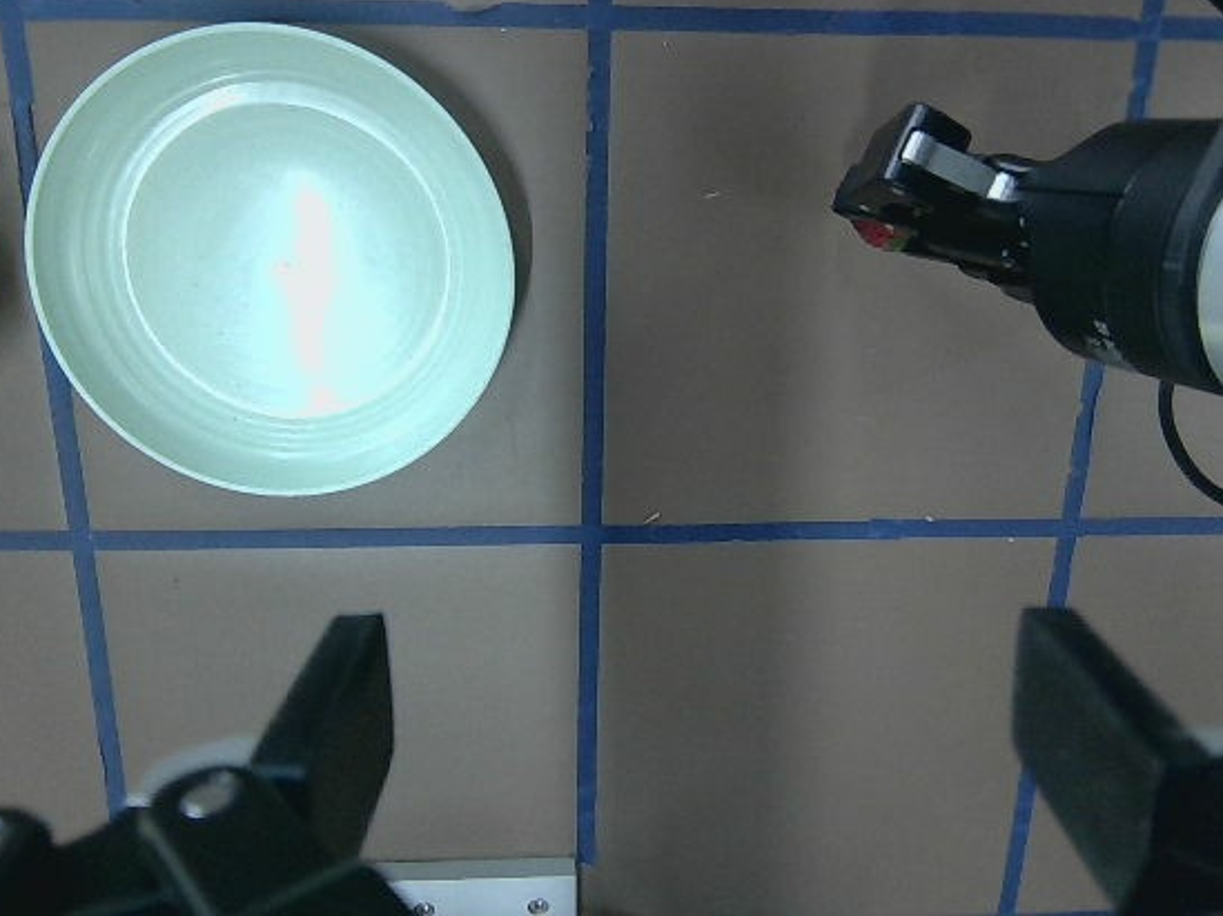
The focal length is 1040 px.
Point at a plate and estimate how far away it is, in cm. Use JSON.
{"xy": [270, 259], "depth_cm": 44.7}
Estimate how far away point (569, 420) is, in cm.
48.4
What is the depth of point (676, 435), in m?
0.491
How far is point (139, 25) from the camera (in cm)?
42.4
